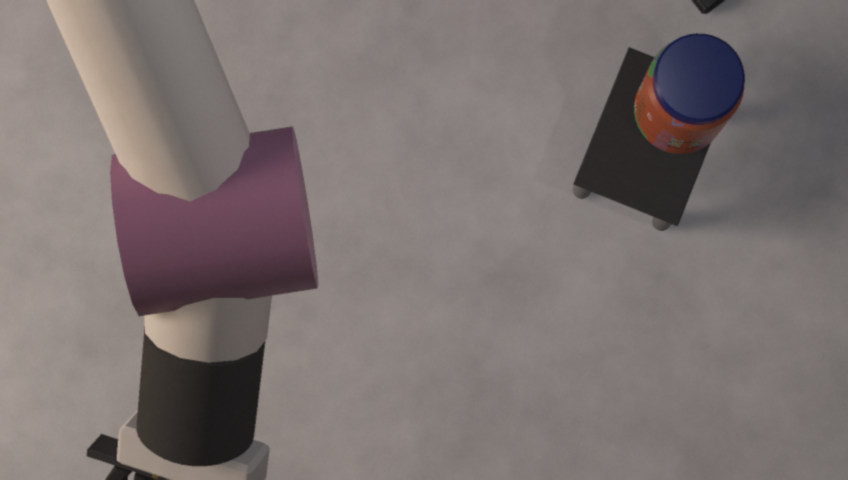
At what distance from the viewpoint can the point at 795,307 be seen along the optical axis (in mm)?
1477

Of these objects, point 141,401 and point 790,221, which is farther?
point 790,221

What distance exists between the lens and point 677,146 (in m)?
1.39

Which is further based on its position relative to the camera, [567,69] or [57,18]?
[567,69]

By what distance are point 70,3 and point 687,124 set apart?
0.49 m

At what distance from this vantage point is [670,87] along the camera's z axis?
4.297 ft

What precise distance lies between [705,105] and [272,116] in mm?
359

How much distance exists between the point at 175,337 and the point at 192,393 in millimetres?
36

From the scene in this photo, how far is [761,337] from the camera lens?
147.4 centimetres

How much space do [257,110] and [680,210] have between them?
334mm

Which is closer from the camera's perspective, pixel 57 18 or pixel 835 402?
pixel 57 18

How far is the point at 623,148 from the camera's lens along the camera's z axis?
141.9 cm

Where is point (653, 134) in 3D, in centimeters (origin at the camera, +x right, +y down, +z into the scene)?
(16.3, -7.5, 138.6)

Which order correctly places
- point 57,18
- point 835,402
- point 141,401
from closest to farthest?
point 57,18, point 141,401, point 835,402

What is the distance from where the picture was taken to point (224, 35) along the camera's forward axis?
150.7 cm

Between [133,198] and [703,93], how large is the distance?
0.45m

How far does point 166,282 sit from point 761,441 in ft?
1.93

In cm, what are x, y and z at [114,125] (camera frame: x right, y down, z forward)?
(-16.2, -6.0, 102.3)

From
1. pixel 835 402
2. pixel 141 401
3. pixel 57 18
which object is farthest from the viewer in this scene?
pixel 835 402

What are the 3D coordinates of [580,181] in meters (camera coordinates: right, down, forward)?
(0.113, -0.042, 1.416)

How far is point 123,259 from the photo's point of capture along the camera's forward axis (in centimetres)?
103.1

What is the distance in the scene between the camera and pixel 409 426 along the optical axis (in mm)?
1466

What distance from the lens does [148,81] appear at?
1.00m
